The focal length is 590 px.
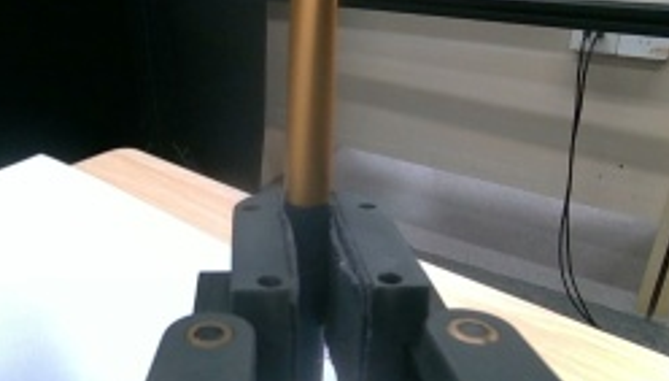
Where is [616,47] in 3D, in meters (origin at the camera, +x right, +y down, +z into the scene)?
(0.553, -0.283, 1.257)

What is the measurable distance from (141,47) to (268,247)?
4.742 feet

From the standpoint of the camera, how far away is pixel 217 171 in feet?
4.807

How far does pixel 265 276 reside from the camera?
0.260 ft

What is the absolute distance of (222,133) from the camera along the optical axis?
1.399m

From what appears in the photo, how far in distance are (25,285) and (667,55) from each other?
1.236 meters

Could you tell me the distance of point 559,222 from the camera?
5.187ft

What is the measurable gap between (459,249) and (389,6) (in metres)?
0.908

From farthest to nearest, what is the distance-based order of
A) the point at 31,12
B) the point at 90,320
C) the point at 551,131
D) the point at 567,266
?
the point at 567,266 → the point at 551,131 → the point at 31,12 → the point at 90,320

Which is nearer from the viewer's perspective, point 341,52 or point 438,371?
point 438,371

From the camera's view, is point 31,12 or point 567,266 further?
point 567,266

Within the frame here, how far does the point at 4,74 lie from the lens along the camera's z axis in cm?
115.7

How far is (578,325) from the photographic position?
395 mm

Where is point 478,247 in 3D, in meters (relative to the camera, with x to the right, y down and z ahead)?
(0.412, 0.166, 1.777)

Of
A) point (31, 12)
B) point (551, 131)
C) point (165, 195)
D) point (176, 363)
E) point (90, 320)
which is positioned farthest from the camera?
point (551, 131)

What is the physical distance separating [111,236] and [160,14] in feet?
3.444

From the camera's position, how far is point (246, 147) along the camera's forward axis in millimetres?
1383

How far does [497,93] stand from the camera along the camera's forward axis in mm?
1433

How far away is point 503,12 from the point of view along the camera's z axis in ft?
3.258

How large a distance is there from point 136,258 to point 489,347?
0.379m

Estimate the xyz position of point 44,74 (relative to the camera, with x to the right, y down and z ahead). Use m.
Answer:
(-0.647, -0.261, 1.240)

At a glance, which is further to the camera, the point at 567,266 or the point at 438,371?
the point at 567,266

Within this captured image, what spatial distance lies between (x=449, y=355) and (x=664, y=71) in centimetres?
135.2
